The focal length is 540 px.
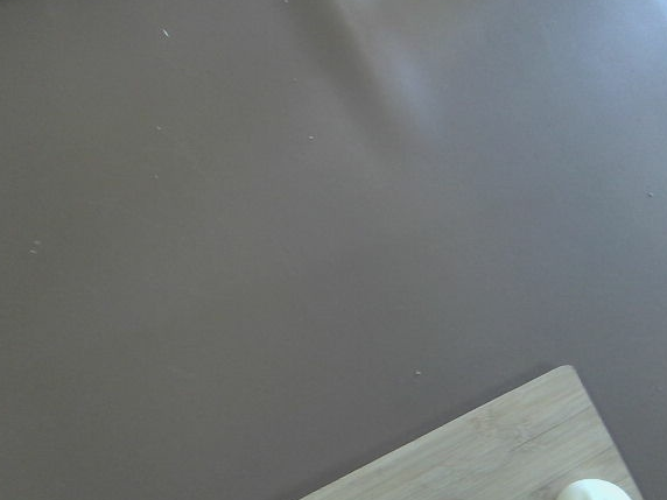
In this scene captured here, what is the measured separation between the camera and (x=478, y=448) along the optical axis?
39.0cm

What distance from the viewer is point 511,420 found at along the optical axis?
0.401 m

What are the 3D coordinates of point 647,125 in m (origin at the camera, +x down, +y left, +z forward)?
(-0.122, -0.306, 0.531)

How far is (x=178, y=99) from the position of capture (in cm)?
45.2

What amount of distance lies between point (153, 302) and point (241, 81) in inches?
8.08

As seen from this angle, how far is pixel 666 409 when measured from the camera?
0.442 metres

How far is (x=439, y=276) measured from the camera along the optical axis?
0.443m

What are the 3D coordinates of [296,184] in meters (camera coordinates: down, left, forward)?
(-0.054, 0.030, 0.447)

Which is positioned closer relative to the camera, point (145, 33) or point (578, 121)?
point (145, 33)

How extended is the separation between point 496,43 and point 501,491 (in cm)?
40.2

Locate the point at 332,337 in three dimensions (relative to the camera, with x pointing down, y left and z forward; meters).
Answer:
(0.066, 0.000, 0.412)

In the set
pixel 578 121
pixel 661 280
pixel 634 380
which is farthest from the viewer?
pixel 578 121

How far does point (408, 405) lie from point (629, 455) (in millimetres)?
180

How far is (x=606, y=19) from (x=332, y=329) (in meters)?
0.442

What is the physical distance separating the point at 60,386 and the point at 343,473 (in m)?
0.205

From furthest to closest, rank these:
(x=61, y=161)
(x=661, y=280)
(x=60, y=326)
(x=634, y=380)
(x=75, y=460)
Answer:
(x=661, y=280), (x=634, y=380), (x=61, y=161), (x=60, y=326), (x=75, y=460)

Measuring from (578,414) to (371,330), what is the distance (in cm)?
16.8

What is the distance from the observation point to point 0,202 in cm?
40.0

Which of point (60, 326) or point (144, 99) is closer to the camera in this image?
point (60, 326)

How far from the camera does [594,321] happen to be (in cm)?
45.6

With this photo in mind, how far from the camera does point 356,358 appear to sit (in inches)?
16.14

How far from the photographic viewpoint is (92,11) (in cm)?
46.5

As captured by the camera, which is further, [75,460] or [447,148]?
[447,148]
